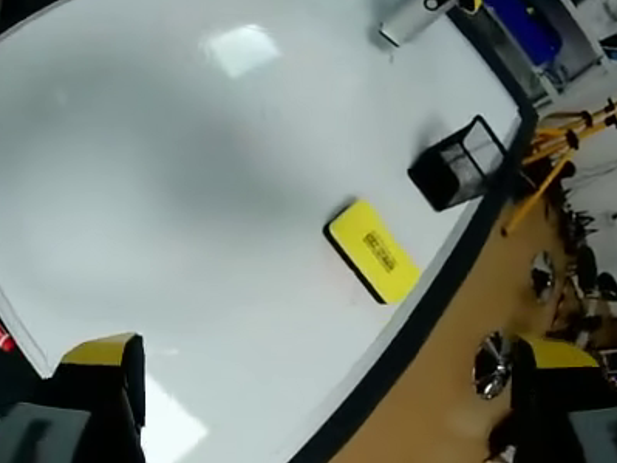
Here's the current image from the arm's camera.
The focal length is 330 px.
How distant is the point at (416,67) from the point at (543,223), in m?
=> Looks like 2.131m.
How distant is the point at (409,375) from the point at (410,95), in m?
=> Looks like 1.186m.
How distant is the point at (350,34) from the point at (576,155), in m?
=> Looks like 2.506m.
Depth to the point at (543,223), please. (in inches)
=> I'd say 75.9in.
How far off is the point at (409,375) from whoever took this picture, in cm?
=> Roughly 124.9cm.
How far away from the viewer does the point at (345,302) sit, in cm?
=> I'd say 32.8cm.
